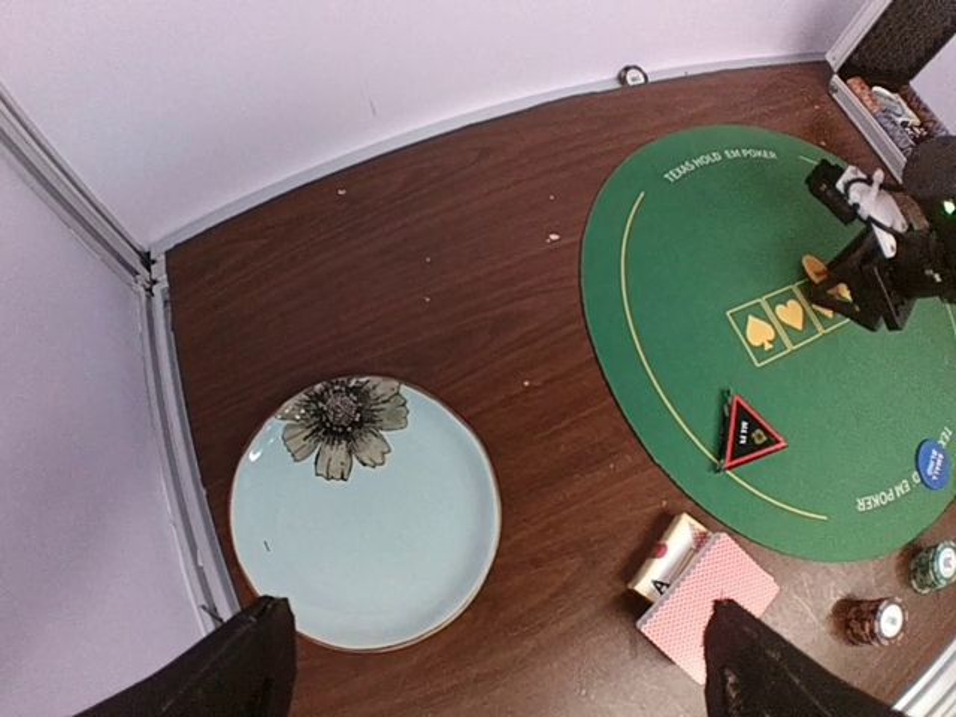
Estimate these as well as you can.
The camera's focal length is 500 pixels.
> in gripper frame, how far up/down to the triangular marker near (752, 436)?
Down by 105 mm.
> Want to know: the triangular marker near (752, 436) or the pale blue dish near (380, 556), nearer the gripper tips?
The pale blue dish.
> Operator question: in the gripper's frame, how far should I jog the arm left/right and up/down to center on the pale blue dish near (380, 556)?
Left by 81 mm / down by 167 mm.
